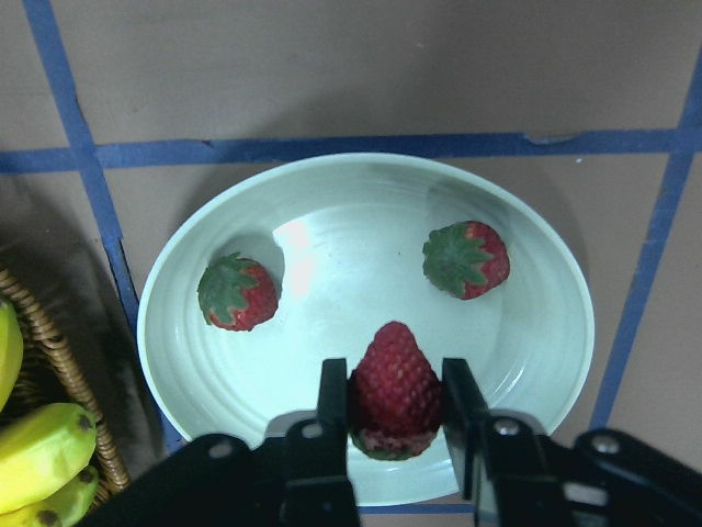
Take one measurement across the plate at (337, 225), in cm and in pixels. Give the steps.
Real size: about 17.9 cm
Opposite edges: (139, 308), (586, 285)
Size in pixels = sqrt((586 - 139)^2 + (308 - 285)^2) = 448 px
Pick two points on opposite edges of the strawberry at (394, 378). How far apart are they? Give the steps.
Real size: about 4.1 cm
Opposite edges: (394, 322), (394, 459)
Size in pixels = 459 - 322 = 137 px
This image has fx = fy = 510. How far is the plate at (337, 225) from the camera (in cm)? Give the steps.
Distance = focal length * real size / size in pixels = 510 * 17.9 / 448 = 20.4 cm
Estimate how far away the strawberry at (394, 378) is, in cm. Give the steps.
Distance = focal length * real size / size in pixels = 510 * 4.1 / 137 = 15.3 cm
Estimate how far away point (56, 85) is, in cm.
19.0
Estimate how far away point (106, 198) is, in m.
0.213
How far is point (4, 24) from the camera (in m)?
0.179
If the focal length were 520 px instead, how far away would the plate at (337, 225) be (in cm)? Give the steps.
Distance = focal length * real size / size in pixels = 520 * 17.9 / 448 = 20.8 cm
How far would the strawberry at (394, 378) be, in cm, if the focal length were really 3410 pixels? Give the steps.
Distance = focal length * real size / size in pixels = 3410 * 4.1 / 137 = 102.1 cm
